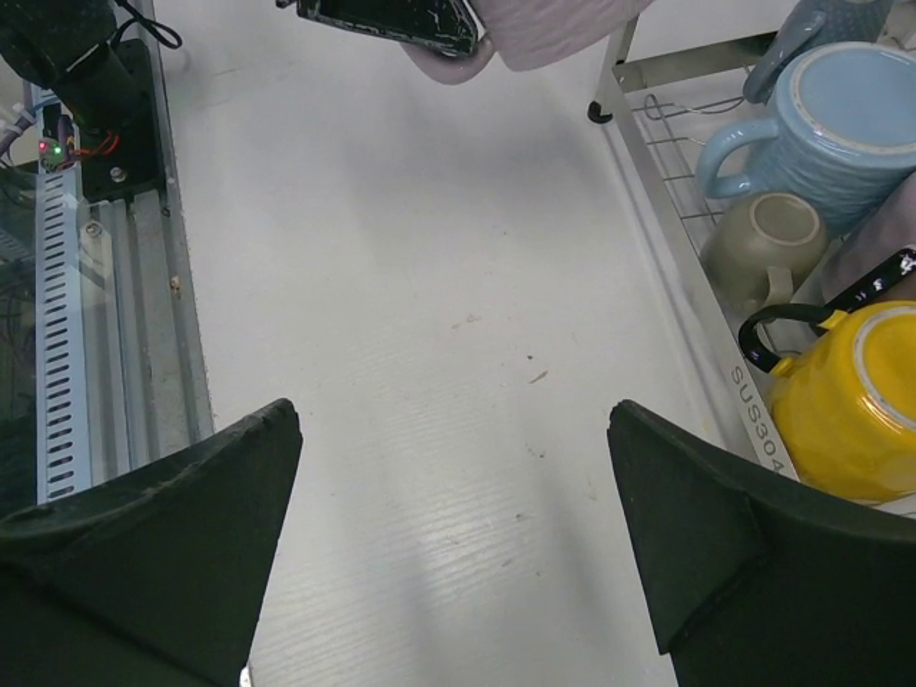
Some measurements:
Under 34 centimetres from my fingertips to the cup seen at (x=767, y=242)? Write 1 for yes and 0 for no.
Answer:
1
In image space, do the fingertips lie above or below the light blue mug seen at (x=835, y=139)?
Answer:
below
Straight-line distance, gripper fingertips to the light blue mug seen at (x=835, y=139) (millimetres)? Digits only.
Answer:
303
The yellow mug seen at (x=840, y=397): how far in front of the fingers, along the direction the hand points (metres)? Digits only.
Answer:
0.064
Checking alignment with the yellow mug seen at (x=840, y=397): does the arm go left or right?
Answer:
right
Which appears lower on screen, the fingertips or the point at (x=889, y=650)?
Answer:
the point at (x=889, y=650)
